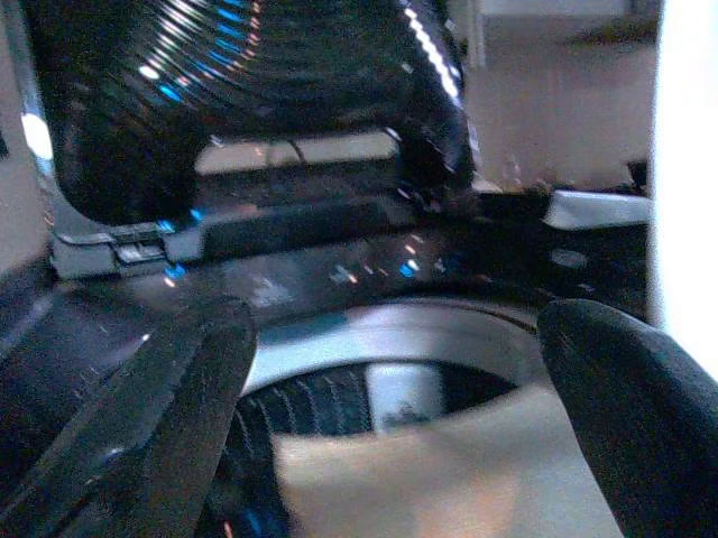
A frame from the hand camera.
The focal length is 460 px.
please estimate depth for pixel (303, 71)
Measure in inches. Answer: 16.7 in.
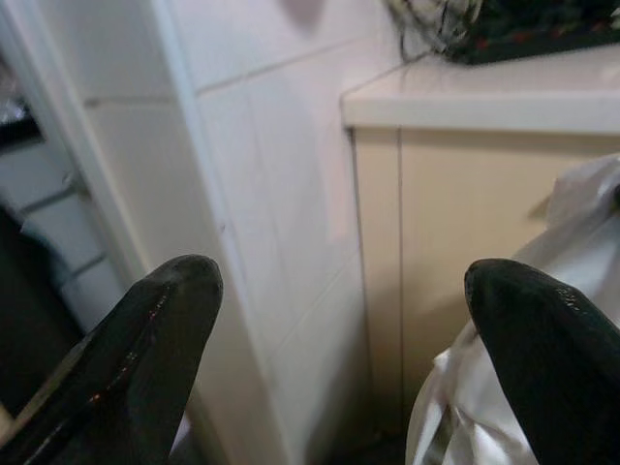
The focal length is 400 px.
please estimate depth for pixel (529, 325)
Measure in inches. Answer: 3.0 in.
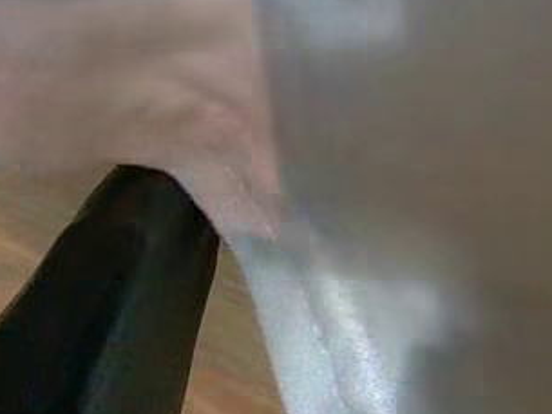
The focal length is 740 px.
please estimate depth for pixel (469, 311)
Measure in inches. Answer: 3.4 in.
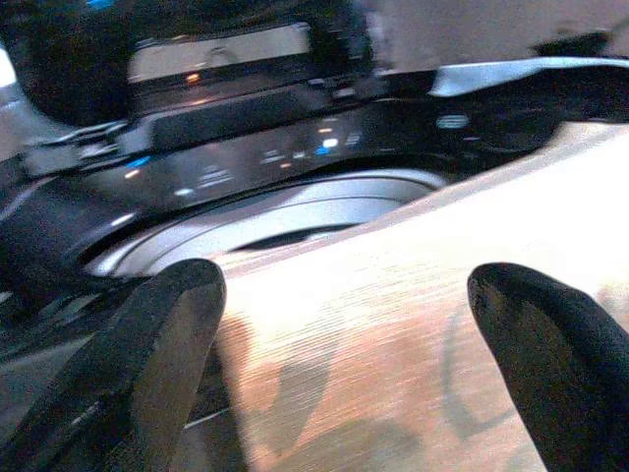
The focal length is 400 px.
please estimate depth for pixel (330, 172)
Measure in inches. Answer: 23.2 in.
